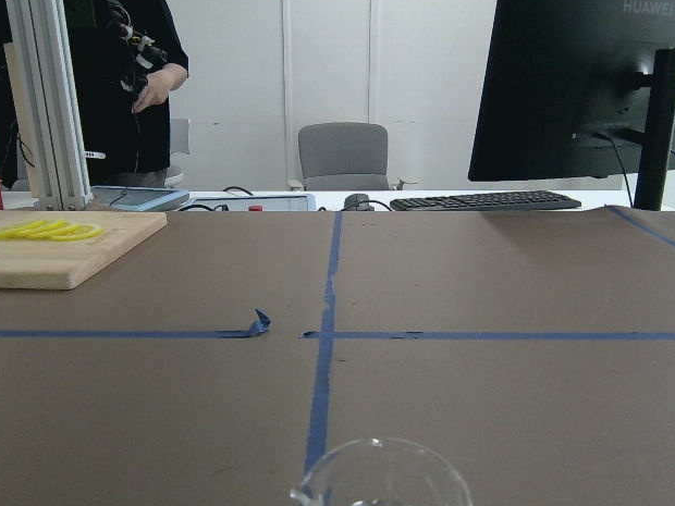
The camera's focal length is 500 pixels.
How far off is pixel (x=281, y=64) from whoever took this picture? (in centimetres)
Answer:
248.2
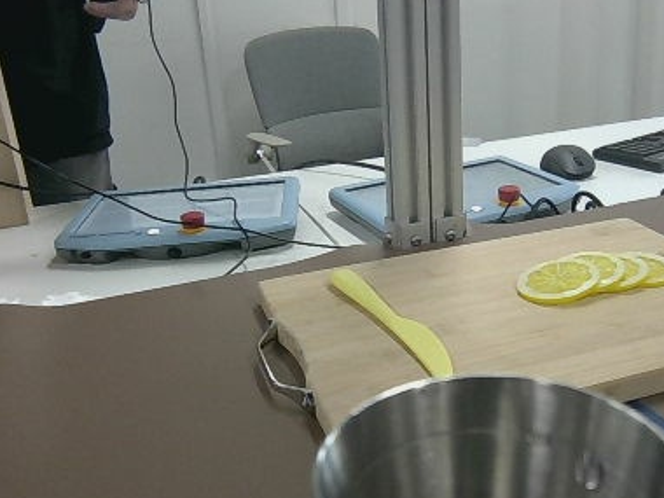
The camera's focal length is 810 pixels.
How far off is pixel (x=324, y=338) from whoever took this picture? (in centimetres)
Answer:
52.2
